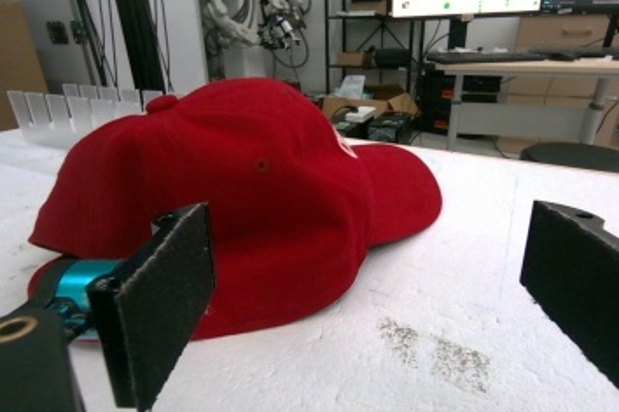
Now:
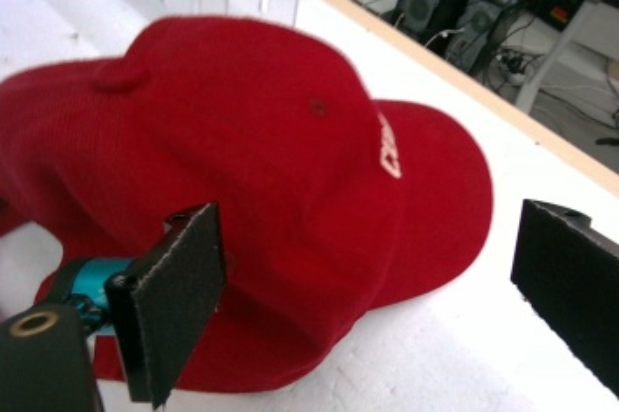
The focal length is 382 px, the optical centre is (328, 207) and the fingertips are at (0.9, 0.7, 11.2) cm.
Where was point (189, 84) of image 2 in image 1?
[206, 95]
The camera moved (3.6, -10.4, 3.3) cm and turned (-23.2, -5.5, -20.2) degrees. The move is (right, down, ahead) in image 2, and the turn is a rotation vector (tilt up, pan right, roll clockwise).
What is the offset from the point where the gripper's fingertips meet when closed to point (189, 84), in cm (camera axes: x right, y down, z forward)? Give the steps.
Match in image 1: (206, 95)
Lens distortion: small
With the camera's turn undone = (206, 95) rotated by (23.2, 5.5, 20.2) degrees = (307, -141)
Disparity in y = -141 − 84 = -225 px
Pixels from centre = -141 − 207 = -348 px
Depth = (focal length × move down − pixels from centre × move ahead) / disparity = (382 × (-10.4) − (-348) × 3.3) / (-225) = (-3972.8 − (-1148.4)) / (-225) = -2824.4 / (-225) = 12.6 cm
Right of the camera = (x − centre x) × depth / focal length = (189 − 328) × 12.6 / 382 = -4.6 cm
Down from the camera = (y − centre y) × depth / focal length = (84 − 207) × 12.6 / 382 = -4.1 cm
Offset = (right, down, depth) − fingertips = (-4.6, -4.1, 12.6) − (0.9, 0.7, 11.2) = (-5.5, -4.8, 1.4) cm
Between the fingers? no
